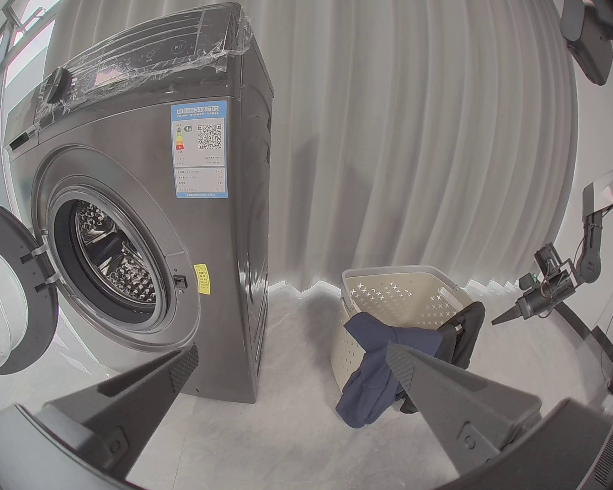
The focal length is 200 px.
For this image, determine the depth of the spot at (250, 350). 0.373 m
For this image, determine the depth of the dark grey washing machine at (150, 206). 0.216 m
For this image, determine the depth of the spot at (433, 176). 0.811 m
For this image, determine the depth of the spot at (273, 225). 0.842 m
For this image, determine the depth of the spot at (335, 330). 0.601 m
